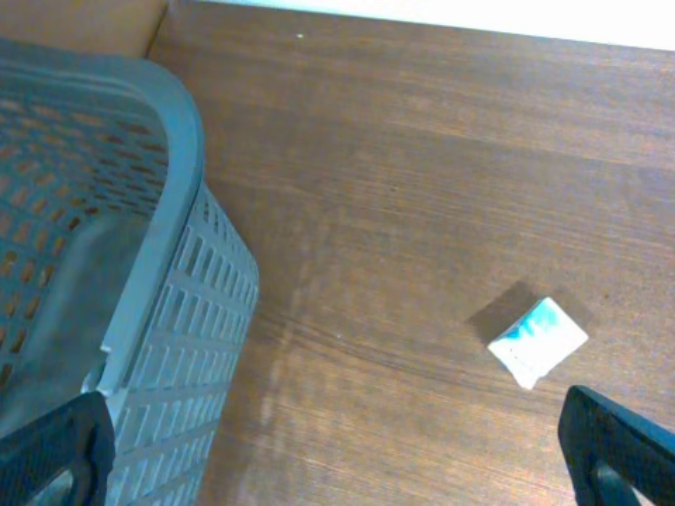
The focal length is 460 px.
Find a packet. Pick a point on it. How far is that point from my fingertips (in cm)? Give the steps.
Where the fingertips would meet: pixel (334, 415), depth ≈ 9.5 cm
Packet: pixel (537, 338), depth ≈ 42.1 cm
Ahead = object depth − fingertip depth = 42.1 − 9.5 = 32.6 cm
Right of the fingertips ≈ 18.5 cm
Down from the fingertips ≈ 4.4 cm
Total distance = √(ahead² + right² + down²) = √(32.6² + 18.5² + 4.4²) = 37.7 cm
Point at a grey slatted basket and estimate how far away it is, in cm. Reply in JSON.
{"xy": [28, 211], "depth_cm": 46.0}
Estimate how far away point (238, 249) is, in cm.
39.2
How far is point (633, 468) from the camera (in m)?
0.07
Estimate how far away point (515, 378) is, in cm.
44.3
